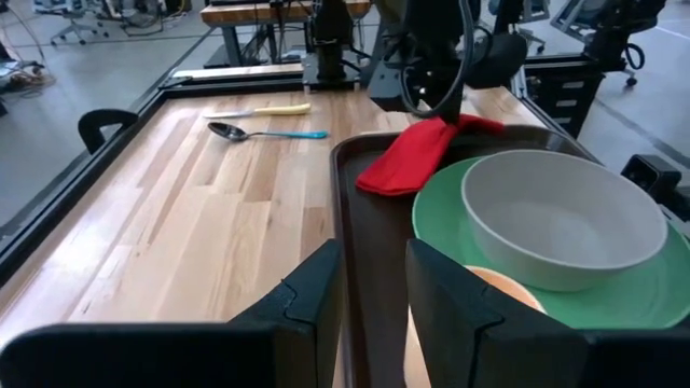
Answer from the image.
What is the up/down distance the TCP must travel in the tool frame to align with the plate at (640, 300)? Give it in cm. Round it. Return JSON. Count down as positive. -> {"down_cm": 13}
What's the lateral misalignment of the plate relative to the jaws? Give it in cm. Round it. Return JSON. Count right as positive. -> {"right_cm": 25}
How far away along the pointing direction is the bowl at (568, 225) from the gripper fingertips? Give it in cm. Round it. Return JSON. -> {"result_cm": 25}
